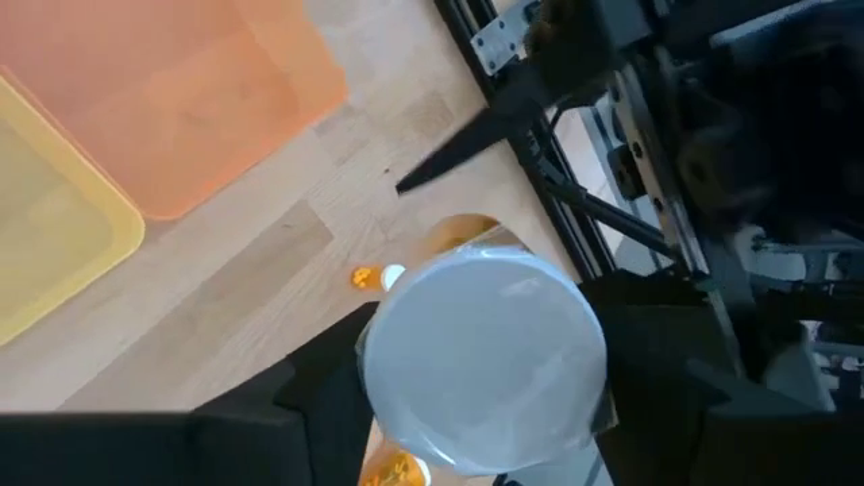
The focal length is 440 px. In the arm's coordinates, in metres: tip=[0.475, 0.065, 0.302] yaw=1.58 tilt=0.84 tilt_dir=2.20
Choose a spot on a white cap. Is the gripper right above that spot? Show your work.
White cap: at (481, 358)
Where the gripper would land: (184, 301)
Offset right in the picture: about -0.021 m (as if seen from straight overhead; perspective puts the point's pixel right of the landing spot)
Offset up in the picture: about -0.004 m
Picture right, in the arm's axes = (cos(yaw), sin(yaw)) = (cos(1.58), sin(1.58)) = (-0.009, 1.000)
Picture up, in the arm's axes = (-sin(yaw), cos(yaw)) = (-1.000, -0.009)
Move = offset right * picture right + offset up * picture up = -0.021 * (-0.009, 1.000) + (-0.004) * (-1.000, -0.009) = (0.004, -0.021) m
Goal = tip + move = (0.475, 0.065) + (0.004, -0.021) = (0.479, 0.044) m
Distance to move = sqrt(0.004^2 + (-0.021)^2) = 0.021 m
Lined up (within 0.02 m)? 0.021 >= 0.02, so no
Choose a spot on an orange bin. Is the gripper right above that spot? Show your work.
Orange bin: at (203, 93)
Where the gripper would land: (184, 301)
Offset right in the picture: about 0.004 m
Offset up in the picture: about 0.164 m
Picture right, in the arm's axes = (cos(yaw), sin(yaw)) = (cos(1.58), sin(1.58)) = (-0.009, 1.000)
Picture up, in the arm's axes = (-sin(yaw), cos(yaw)) = (-1.000, -0.009)
Move = offset right * picture right + offset up * picture up = 0.004 * (-0.009, 1.000) + 0.164 * (-1.000, -0.009) = (-0.164, 0.003) m
Goal = tip + move = (0.475, 0.065) + (-0.164, 0.003) = (0.311, 0.068) m
Distance to move = sqrt((-0.164)^2 + 0.003^2) = 0.164 m
Lined up (within 0.02 m)? 0.164 >= 0.02, so no
